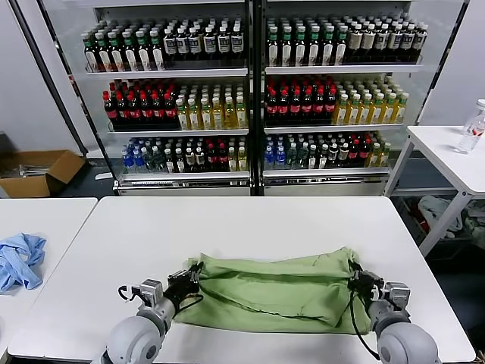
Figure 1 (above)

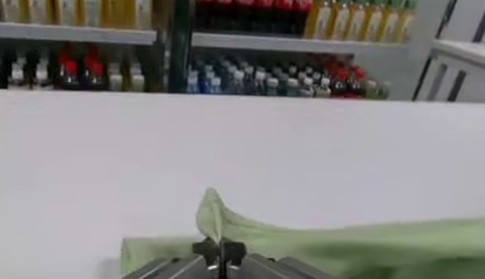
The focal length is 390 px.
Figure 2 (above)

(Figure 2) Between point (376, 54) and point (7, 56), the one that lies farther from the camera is point (376, 54).
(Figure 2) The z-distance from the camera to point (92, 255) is 25 cm.
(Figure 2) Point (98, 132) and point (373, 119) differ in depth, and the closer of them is point (98, 132).
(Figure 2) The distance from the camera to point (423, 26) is 154 cm.
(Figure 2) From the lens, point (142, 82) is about 122 cm away.
